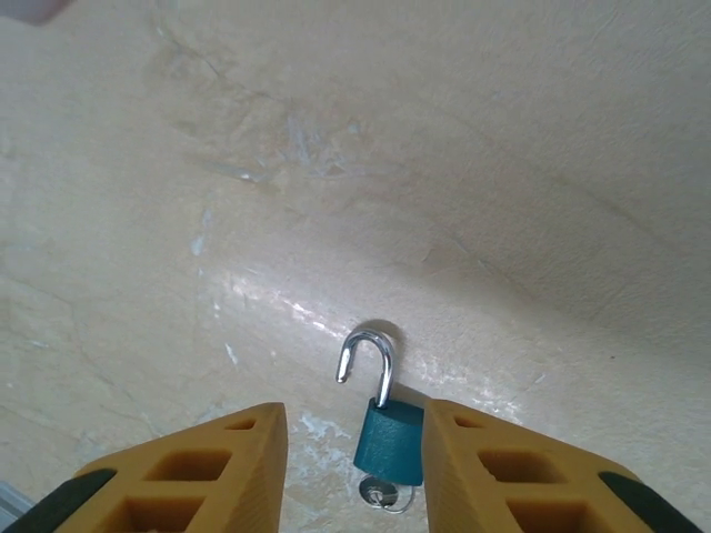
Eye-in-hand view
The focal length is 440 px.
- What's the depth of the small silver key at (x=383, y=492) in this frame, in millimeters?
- 157 millimeters, roughly.
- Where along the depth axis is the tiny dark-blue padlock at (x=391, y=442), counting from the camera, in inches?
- Close to 5.6 inches.
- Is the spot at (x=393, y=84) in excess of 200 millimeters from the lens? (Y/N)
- N.
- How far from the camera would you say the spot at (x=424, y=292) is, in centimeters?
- The spot at (x=424, y=292) sits about 14.1 centimeters away.
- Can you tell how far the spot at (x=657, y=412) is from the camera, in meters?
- Estimated at 0.125 meters.
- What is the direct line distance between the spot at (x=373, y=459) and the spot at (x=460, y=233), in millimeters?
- I'd say 79 millimeters.
